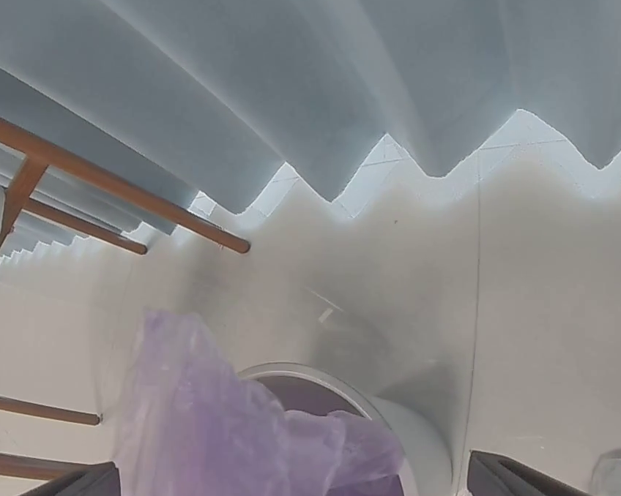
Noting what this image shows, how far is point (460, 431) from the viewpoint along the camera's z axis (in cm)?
41.0

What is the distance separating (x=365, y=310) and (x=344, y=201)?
0.193m

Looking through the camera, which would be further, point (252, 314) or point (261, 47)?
point (252, 314)

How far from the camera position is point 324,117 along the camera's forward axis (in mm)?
488

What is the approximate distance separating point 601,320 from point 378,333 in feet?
0.935

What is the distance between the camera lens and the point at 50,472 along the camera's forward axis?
0.367m

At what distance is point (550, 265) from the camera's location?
0.427 m

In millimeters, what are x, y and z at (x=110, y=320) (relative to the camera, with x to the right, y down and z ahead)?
(-511, 177, 884)

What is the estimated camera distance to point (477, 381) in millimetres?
423

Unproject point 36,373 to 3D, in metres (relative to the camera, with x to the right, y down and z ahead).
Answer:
(-0.919, 0.404, 1.046)

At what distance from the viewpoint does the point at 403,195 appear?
57.7cm

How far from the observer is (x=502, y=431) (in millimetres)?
384

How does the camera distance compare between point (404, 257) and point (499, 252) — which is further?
point (404, 257)

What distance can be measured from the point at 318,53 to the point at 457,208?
0.279 m

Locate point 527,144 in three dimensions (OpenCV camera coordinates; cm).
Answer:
(31.0, -15.2, 49.8)

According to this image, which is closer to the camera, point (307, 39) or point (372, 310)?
point (307, 39)

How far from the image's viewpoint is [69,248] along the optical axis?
1.192 meters

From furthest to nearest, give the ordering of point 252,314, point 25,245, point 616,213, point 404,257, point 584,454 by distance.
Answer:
point 25,245 > point 252,314 > point 404,257 > point 616,213 > point 584,454

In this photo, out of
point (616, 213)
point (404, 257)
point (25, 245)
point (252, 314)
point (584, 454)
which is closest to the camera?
point (584, 454)

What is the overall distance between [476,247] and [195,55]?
0.408 m

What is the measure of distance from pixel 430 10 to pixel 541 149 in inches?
11.32

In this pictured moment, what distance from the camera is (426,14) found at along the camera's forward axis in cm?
31.0

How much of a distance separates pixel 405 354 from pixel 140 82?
50.4cm
